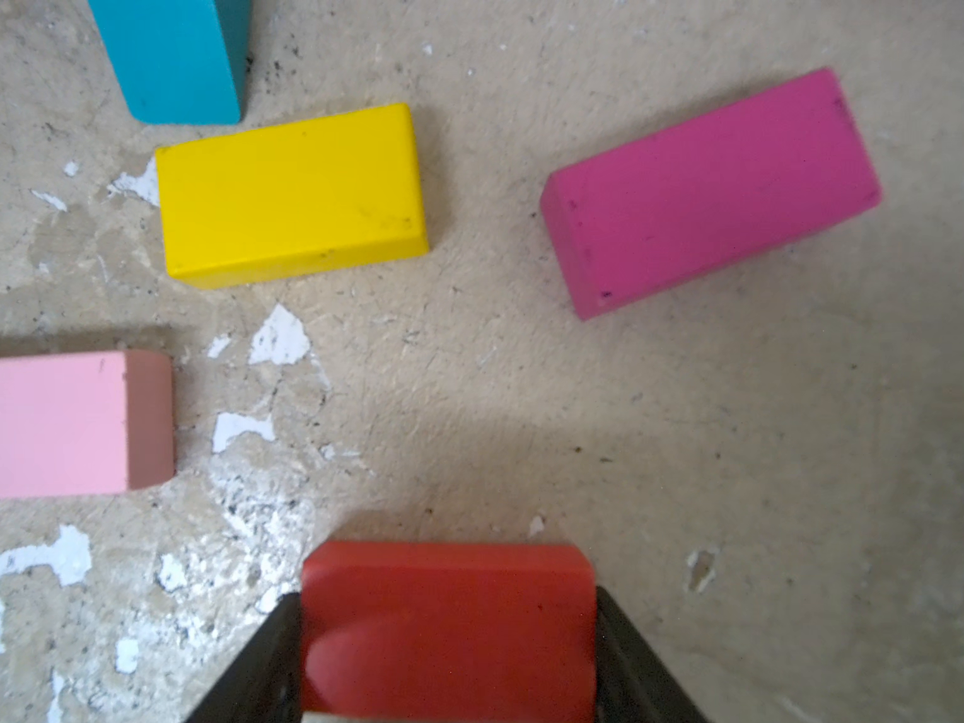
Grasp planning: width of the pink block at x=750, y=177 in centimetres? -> 2.8 cm
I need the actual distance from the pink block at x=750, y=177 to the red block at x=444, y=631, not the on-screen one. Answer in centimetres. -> 10.5 cm
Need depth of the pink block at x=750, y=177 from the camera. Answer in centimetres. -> 8.6 cm
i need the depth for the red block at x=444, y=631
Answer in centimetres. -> 8.4 cm
